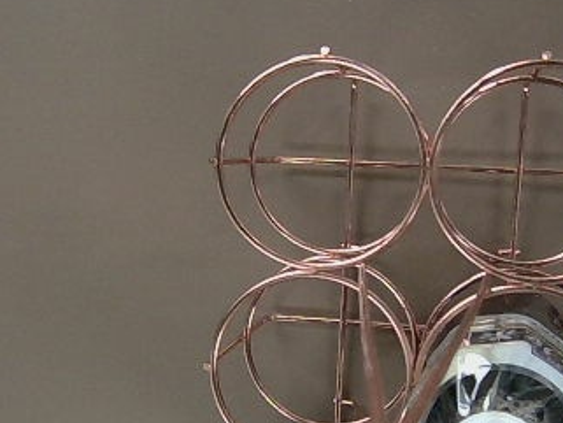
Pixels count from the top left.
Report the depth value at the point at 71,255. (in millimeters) 503 millimeters
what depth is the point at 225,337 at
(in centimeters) 48.3 centimeters
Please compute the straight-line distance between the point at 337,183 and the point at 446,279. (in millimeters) 83 millimeters
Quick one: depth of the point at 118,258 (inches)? 19.6 inches
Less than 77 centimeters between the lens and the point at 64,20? yes
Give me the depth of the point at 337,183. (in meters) 0.472 meters
